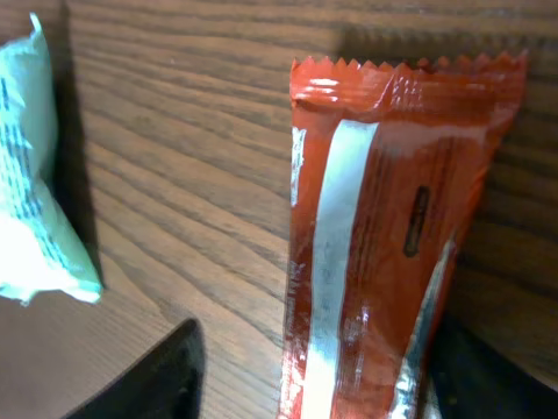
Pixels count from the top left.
(1) In the wrist view, how should the gripper be shifted to sit in line with the orange packet seen at (399,127), in cm?
Solution: right by 1.9 cm, up by 5.4 cm
(2) Which direction and how far sideways to align the fingertips with the teal snack packet seen at (12,255), in cm?
Solution: left by 12.4 cm
(3) How far forward must the end effector still travel before its fingertips draw even with the teal snack packet seen at (12,255), in cm?
Solution: ~6.2 cm
